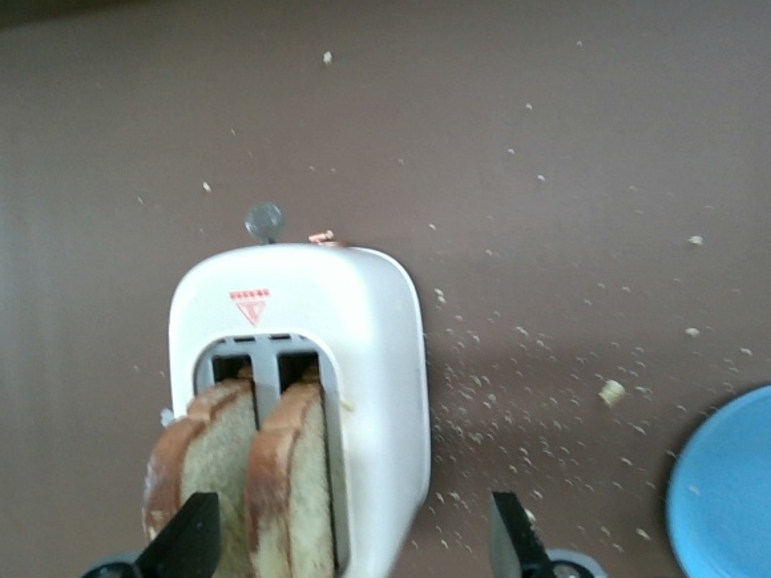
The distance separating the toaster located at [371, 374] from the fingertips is 124 mm.
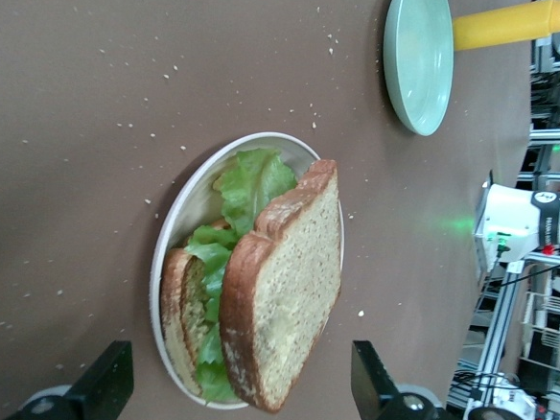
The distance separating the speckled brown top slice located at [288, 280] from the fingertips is 49 mm.
